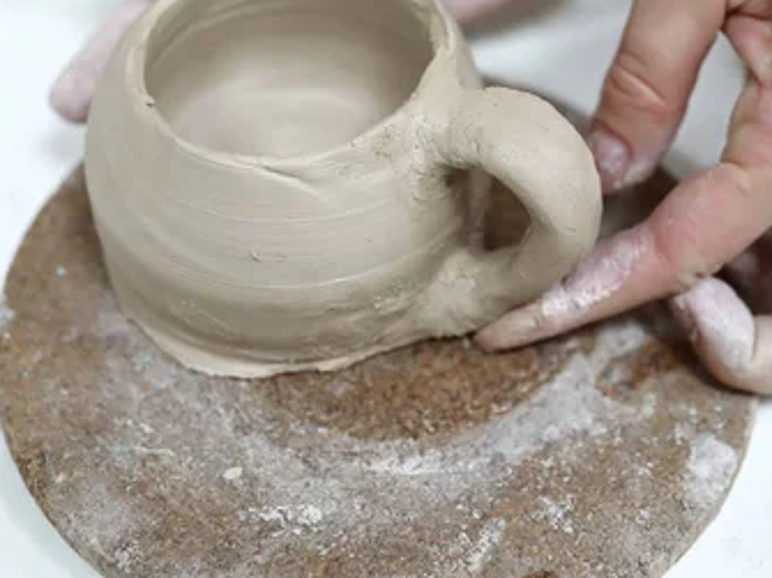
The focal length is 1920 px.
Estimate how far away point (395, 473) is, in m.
0.441
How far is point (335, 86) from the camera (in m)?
0.498
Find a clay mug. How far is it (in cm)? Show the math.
Pixel: (316, 166)
Edges: (91, 134), (598, 213)
Apparent span = √((598 - 91)² + (213 - 134)²) = 513 px
Actual span ≈ 11.8 cm
Depth = focal length × actual span / apparent span = 1920 × 11.8 / 513 = 44.2 cm
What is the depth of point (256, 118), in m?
0.497
